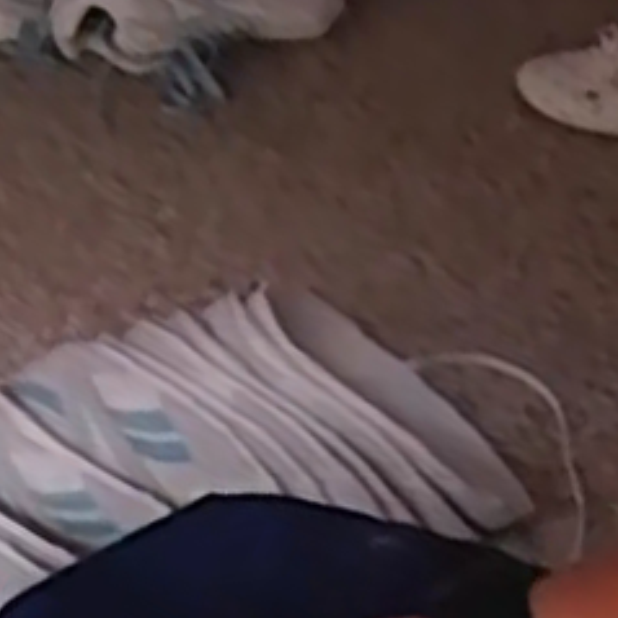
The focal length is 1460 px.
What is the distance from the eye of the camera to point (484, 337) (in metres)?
1.074

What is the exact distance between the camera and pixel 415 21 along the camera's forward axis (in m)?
1.340

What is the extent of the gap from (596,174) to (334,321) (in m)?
0.298

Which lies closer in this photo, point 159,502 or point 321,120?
point 159,502

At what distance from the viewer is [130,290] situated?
1138 millimetres

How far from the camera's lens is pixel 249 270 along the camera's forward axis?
45.35 inches

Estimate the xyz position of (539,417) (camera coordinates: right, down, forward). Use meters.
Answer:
(0.162, 0.076, 1.026)

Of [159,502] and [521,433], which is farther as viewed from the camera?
[521,433]

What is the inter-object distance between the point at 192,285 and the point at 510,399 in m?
0.269

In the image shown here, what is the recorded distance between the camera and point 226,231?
3.875 ft

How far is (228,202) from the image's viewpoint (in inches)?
47.29

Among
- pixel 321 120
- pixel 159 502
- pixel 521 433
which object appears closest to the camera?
pixel 159 502

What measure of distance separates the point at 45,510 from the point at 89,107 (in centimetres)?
50.8

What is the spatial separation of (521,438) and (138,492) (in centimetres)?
28.2

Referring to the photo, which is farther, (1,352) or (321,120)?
(321,120)

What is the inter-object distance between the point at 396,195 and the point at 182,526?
728 mm

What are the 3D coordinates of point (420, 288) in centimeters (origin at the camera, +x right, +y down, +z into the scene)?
(8.5, -1.6, 111.5)

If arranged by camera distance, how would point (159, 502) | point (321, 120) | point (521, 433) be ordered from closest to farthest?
point (159, 502) < point (521, 433) < point (321, 120)

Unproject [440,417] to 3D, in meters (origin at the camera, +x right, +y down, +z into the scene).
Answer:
(0.091, 0.074, 1.011)

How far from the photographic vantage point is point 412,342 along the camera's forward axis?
42.47 inches

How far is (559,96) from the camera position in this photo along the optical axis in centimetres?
121.2

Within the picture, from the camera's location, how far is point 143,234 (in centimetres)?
118.1

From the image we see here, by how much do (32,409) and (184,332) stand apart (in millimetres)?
103
